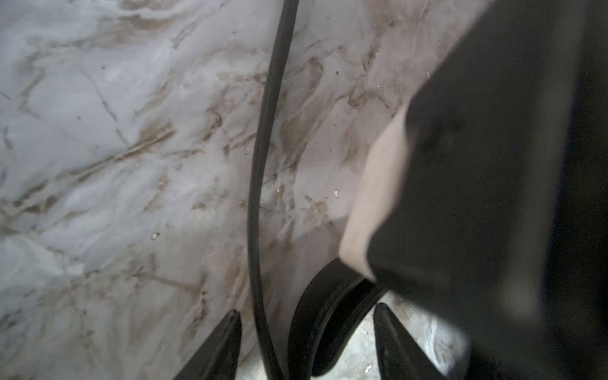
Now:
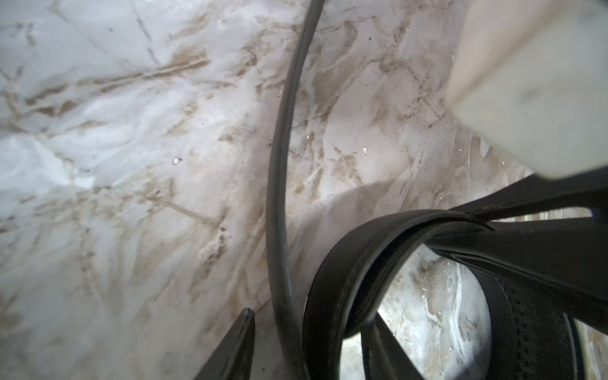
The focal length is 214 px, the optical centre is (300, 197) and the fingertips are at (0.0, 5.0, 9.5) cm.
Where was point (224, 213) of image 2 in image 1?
[204, 278]
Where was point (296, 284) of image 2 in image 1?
[275, 333]
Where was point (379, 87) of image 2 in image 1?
[349, 124]
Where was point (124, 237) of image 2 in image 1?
[117, 313]
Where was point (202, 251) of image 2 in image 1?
[187, 315]
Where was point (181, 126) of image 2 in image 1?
[155, 201]
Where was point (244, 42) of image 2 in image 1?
[208, 104]
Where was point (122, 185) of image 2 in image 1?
[109, 267]
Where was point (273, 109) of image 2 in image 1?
[242, 168]
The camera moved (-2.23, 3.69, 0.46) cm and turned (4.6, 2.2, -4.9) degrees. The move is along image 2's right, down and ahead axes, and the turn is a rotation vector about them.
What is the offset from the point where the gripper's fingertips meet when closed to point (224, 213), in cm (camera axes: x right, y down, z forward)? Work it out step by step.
Match in image 1: (204, 278)
Lens distortion: small
Without the rotation = (204, 278) rotated by (-4.6, -2.2, 4.9) degrees = (183, 291)
Parallax in y = 291 - 213 = 78 px
Pixels from centre = 291 - 197 = 94 px
Depth = (focal length * move down - pixels from centre * move ahead) / parallax = (214 * 3.69 - 94 * 0.46) / 78 = (789.66 - 43.24) / 78 = 746.42 / 78 = 9.6 cm
Right of the camera = (x - centre x) * depth / focal length = (224 - 300) * 9.6 / 214 = -3.4 cm
Down from the camera = (y - centre y) * depth / focal length = (213 - 197) * 9.6 / 214 = 0.7 cm
Offset = (right, down, depth) - fingertips = (-3.4, 0.7, 9.6) - (0.0, 5.0, 9.5) = (-3.4, -4.3, 0.1) cm
Would closing now pinch that exact spot? no
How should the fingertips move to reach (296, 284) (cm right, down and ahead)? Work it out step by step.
Match in image 1: (275, 333)
Lens distortion: small
Without the rotation = (275, 333) rotated by (-4.6, -2.2, 4.9) degrees = (252, 356)
Parallax in y = 356 - 284 = 72 px
Pixels from centre = 356 - 197 = 159 px
Depth = (focal length * move down - pixels from centre * move ahead) / parallax = (214 * 3.69 - 159 * 0.46) / 72 = (789.66 - 73.14) / 72 = 716.52 / 72 = 10.0 cm
Right of the camera ~ -0.2 cm
Down from the camera ~ 3.8 cm
Offset = (right, down, depth) - fingertips = (-0.2, 3.8, 10.0) - (0.0, 5.0, 9.5) = (-0.2, -1.2, 0.5) cm
Would closing now pinch that exact spot? maybe
